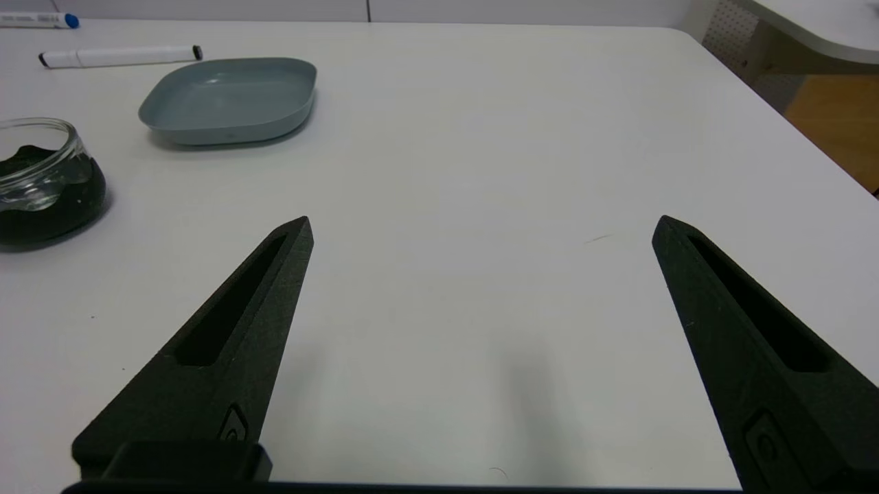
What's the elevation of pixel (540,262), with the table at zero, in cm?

Around 0.0 cm.

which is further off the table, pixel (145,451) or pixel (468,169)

Pixel (145,451).

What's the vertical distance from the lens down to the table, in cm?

Around 18.1 cm.

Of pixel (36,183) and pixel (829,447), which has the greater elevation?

Pixel (829,447).

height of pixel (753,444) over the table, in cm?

Around 10.5 cm.

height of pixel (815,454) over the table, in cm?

Around 11.8 cm.

